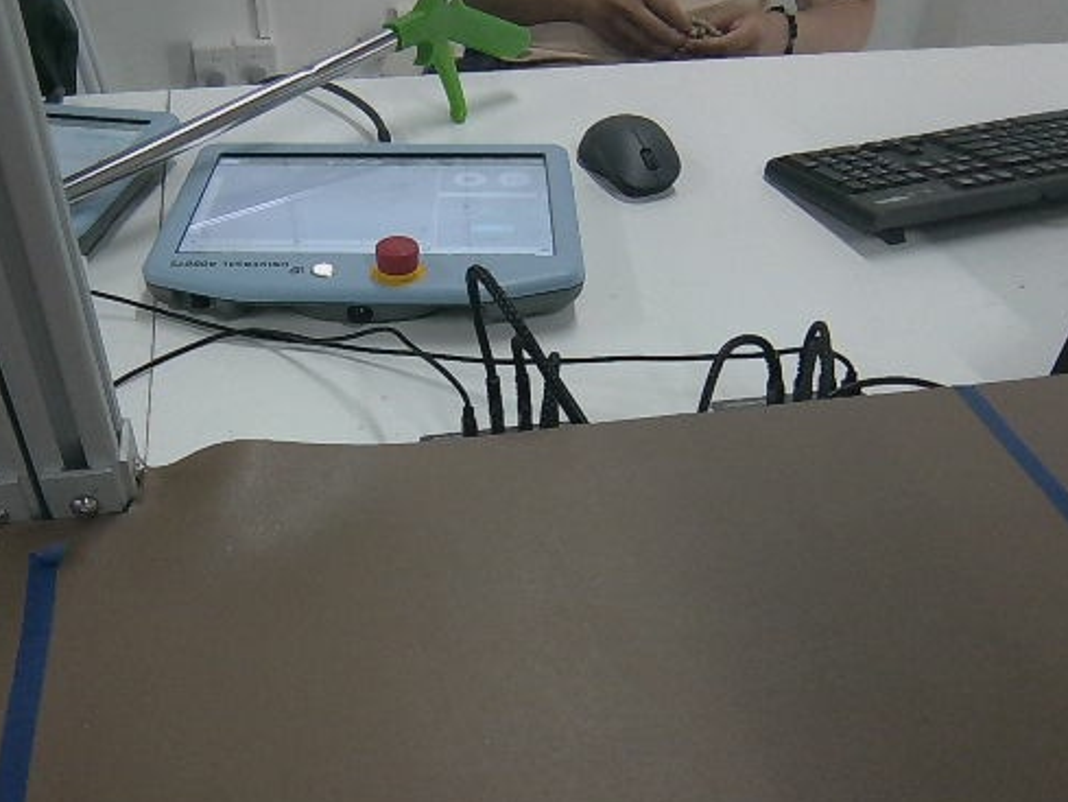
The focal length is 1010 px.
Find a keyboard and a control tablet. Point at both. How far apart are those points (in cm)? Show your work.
Keyboard: pixel (972, 160), depth ≈ 82.9 cm
Control tablet: pixel (370, 228), depth ≈ 72.7 cm
Offset across the image ≈ 49.2 cm
Depth offset = 82.9 - 72.7 = 10.2 cm
Distance = √(offset across the image² + depth offset²) = √(49.2² + 10.2²) = 50.2 cm
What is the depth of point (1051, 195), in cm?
80.7
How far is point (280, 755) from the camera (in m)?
0.319
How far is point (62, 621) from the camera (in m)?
0.357
